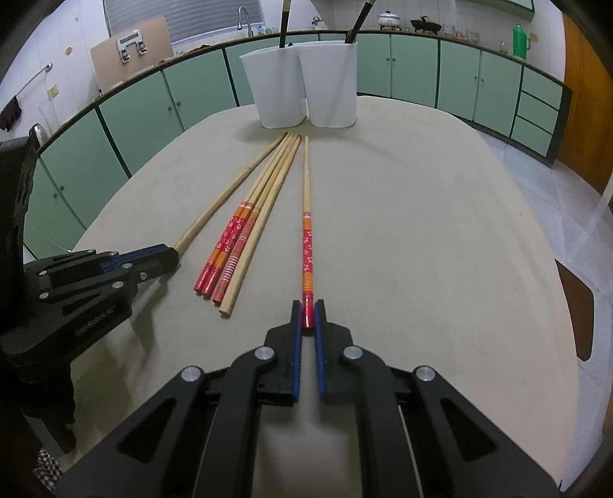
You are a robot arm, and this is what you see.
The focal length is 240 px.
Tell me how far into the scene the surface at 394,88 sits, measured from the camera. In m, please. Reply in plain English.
Seen from the camera, the surface at 394,88 lies at a depth of 1.745 meters.

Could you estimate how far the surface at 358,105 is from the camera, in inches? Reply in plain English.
Seen from the camera, the surface at 358,105 lies at a depth of 13.5 inches.

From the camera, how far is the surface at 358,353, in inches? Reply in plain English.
The distance between the lens and the surface at 358,353 is 3.1 inches.

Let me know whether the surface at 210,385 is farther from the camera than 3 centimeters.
yes

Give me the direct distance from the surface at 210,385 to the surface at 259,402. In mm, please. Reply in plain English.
From the surface at 210,385 to the surface at 259,402 it is 18 millimeters.

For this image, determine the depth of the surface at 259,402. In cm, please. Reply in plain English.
Along the camera's viewing axis, the surface at 259,402 is 6.5 centimeters out.

